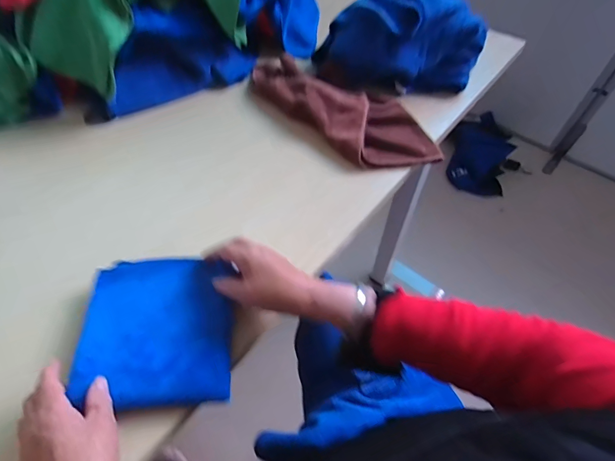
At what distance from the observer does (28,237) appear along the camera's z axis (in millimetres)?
637

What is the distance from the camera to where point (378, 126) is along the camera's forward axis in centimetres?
64.8

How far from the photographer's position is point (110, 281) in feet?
1.457

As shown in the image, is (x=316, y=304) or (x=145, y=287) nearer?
(x=316, y=304)

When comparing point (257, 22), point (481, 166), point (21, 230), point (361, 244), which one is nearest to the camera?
point (21, 230)

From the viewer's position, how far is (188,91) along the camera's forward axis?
723mm

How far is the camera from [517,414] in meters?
0.218

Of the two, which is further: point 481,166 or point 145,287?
point 481,166

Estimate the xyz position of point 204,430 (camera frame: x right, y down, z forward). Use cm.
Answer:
(-29.7, 57.6, 104.9)

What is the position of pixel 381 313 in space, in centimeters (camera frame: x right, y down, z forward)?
(7.0, 7.8, 35.2)

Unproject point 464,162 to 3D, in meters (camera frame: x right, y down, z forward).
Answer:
(0.692, -0.300, 1.658)

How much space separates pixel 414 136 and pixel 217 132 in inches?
15.51

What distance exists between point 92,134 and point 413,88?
62.3 centimetres

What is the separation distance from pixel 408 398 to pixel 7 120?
2.775 feet

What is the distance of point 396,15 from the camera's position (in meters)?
0.644

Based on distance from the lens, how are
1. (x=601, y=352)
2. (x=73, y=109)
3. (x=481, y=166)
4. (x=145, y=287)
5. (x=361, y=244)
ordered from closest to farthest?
(x=601, y=352) → (x=145, y=287) → (x=73, y=109) → (x=361, y=244) → (x=481, y=166)

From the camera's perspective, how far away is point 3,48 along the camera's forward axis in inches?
23.56

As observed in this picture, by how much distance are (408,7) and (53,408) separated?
2.431ft

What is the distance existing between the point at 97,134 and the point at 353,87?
509mm

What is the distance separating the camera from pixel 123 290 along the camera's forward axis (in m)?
0.430

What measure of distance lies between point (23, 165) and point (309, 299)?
64.6 centimetres

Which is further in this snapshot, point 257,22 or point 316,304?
point 257,22

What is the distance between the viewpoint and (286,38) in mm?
787
